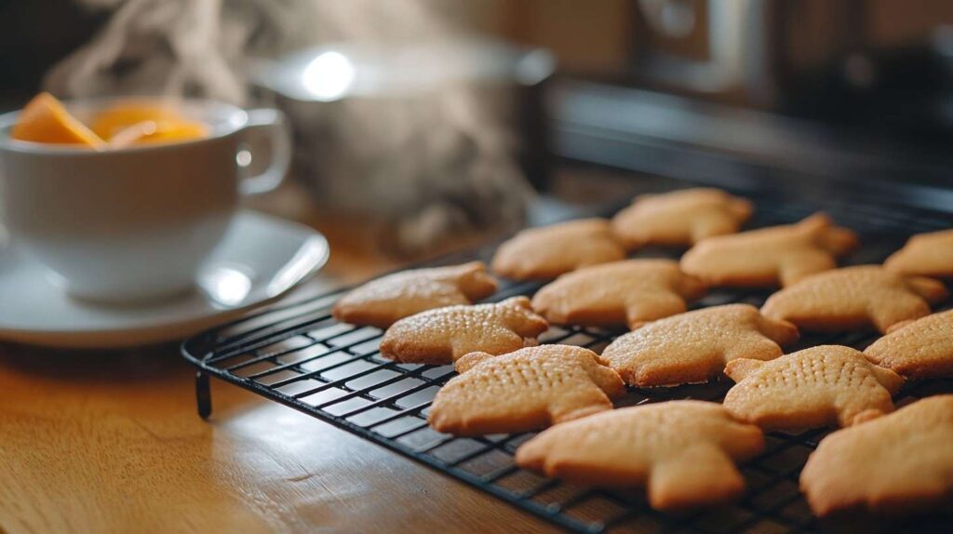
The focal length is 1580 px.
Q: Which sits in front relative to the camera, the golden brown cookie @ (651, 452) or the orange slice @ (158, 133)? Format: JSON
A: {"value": "golden brown cookie"}
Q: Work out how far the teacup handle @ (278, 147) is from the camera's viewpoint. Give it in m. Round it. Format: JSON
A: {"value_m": 0.69}
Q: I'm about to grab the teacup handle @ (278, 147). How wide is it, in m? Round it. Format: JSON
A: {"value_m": 0.02}
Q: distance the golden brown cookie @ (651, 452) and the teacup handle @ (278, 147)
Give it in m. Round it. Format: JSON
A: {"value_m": 0.30}
